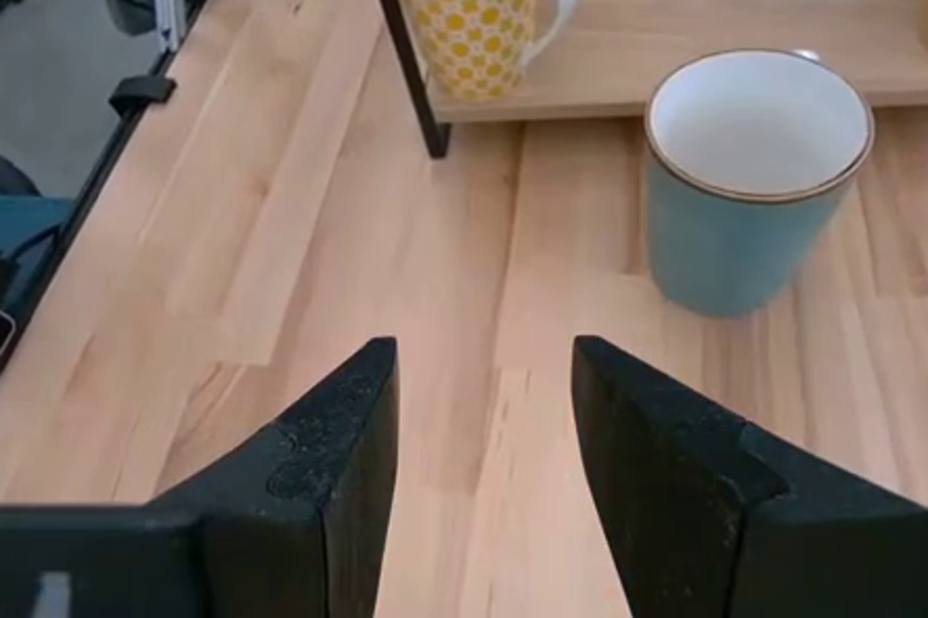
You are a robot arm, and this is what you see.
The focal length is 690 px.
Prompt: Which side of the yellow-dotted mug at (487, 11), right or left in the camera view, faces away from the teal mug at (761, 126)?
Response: left

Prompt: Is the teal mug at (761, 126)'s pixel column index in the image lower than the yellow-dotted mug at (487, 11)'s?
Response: no

